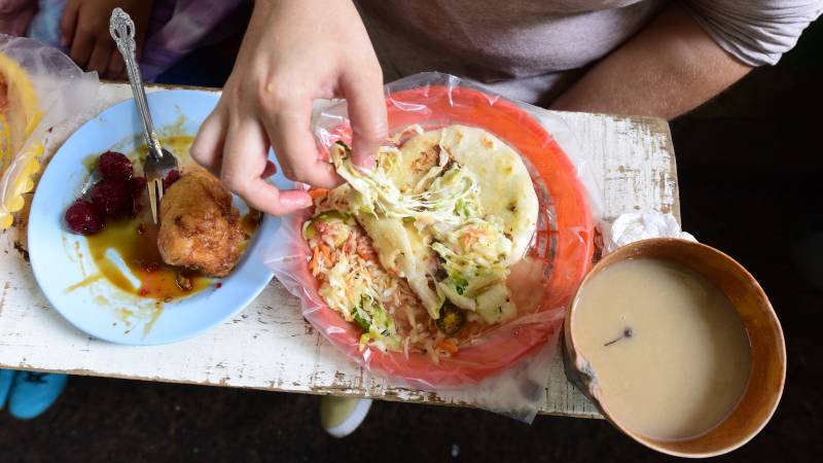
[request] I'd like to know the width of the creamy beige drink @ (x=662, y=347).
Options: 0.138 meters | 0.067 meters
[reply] 0.138 meters
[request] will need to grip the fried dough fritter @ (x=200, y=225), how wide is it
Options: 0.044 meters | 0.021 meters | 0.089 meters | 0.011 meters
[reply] 0.089 meters
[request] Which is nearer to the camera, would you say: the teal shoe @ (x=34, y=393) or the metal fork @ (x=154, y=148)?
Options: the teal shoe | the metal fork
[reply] the metal fork
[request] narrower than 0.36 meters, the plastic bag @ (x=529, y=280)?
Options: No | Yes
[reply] Yes
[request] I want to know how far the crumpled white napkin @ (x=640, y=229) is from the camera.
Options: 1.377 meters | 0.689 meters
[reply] 0.689 meters
